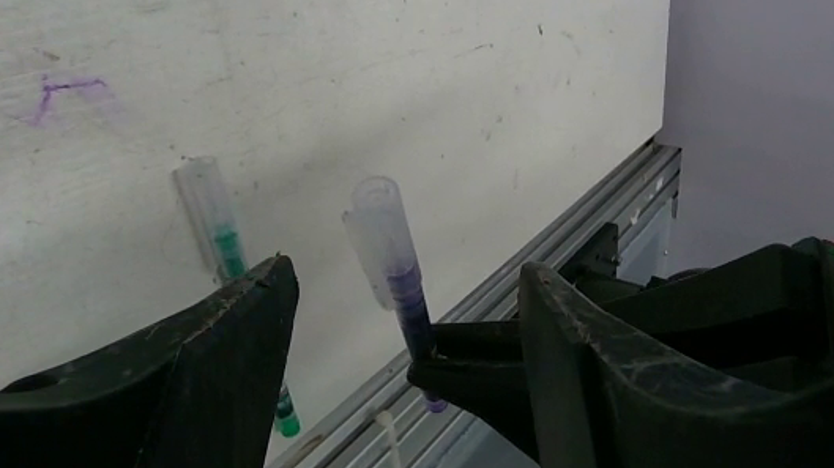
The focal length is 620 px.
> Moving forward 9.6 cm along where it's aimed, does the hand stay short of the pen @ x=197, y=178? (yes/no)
no
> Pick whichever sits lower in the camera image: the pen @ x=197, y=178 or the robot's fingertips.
the robot's fingertips
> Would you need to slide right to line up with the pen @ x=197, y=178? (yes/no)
no
